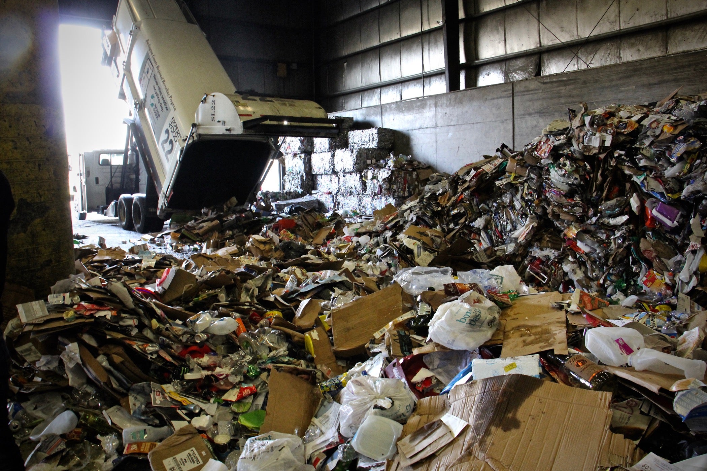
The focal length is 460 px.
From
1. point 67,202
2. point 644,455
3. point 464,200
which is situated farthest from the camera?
point 464,200

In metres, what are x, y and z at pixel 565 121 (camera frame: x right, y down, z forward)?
(2.20, -1.18, 4.82)

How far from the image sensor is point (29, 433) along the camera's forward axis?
219cm

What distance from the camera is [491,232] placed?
525cm

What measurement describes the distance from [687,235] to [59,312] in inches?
171

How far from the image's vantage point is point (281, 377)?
2.53 m

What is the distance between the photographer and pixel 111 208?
357 inches

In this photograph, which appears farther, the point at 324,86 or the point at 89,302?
the point at 324,86

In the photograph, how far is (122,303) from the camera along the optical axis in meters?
2.79

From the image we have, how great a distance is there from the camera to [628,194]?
13.0ft

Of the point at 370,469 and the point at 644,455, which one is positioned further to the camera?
the point at 370,469

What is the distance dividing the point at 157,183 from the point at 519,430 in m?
6.85

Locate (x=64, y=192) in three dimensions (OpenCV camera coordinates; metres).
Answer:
(-1.95, -0.29, 3.12)

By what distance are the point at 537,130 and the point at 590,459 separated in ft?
17.5

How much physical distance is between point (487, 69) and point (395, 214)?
14.3 ft

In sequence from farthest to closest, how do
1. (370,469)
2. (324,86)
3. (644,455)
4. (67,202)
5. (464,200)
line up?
(324,86) → (464,200) → (67,202) → (370,469) → (644,455)

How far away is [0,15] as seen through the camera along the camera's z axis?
265 centimetres

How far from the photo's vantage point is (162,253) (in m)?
5.89

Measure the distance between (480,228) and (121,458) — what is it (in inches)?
167

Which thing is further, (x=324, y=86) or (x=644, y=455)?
(x=324, y=86)

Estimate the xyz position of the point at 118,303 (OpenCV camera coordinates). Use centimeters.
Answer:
(-140, 41, 277)

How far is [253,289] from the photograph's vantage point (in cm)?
390

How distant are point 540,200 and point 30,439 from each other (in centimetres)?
437
